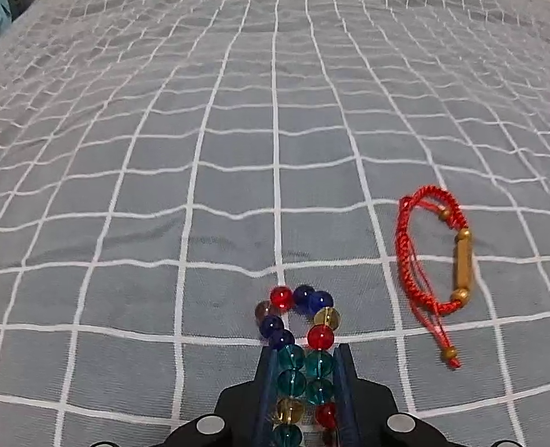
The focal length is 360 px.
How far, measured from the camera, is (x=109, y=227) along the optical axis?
7.05 inches

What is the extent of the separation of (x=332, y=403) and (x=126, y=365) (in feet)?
0.28

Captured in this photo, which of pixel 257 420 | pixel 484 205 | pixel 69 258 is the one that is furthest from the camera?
pixel 484 205

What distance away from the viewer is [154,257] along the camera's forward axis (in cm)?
16.5

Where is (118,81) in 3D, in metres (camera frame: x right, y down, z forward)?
(-0.163, -0.152, 0.326)

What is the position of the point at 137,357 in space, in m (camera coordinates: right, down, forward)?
(-0.058, 0.054, 0.134)

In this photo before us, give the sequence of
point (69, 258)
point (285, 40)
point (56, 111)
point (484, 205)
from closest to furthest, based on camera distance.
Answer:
point (69, 258) → point (484, 205) → point (56, 111) → point (285, 40)

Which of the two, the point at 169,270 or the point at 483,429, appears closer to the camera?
the point at 483,429

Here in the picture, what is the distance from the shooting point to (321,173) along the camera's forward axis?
20.4 cm

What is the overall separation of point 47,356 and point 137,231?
7.8cm

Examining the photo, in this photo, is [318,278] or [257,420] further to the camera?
[318,278]

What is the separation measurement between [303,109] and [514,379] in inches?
8.75

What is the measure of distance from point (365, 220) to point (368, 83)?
0.608 ft

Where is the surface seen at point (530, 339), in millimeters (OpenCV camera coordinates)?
(122, 52, 132)

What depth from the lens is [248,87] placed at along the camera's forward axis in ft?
0.95

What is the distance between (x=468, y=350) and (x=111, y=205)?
0.20 metres

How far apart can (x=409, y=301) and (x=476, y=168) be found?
0.407ft

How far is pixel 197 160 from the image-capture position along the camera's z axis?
215 millimetres

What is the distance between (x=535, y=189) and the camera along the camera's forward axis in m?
0.20

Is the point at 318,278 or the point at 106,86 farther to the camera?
the point at 106,86

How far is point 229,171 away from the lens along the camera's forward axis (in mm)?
208

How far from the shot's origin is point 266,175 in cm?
20.5

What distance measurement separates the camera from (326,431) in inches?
4.26
